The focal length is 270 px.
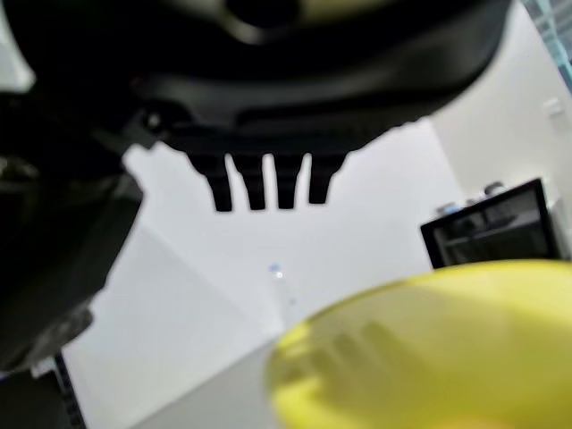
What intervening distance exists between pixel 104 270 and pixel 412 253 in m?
1.319

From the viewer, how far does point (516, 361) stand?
145 mm

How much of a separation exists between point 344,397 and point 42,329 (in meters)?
0.135

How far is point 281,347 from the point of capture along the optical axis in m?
0.185

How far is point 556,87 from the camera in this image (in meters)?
1.364

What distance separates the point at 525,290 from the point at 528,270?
23 mm

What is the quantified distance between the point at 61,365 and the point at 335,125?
26.63 inches

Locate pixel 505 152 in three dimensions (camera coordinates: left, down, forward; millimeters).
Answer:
(-1230, -392, 1502)

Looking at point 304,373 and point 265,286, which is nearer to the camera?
point 304,373

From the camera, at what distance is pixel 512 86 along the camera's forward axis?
4.753ft

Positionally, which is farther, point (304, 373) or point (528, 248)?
point (528, 248)

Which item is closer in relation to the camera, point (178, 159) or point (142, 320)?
point (142, 320)

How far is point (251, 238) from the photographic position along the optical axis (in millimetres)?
869

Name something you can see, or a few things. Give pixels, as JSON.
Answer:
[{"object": "yellow lid", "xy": [429, 358]}]

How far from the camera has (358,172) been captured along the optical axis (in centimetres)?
125.6

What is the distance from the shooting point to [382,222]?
1214mm

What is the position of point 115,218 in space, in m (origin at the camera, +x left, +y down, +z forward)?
(0.044, -0.001, 0.070)

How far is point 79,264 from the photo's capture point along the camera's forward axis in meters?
0.071
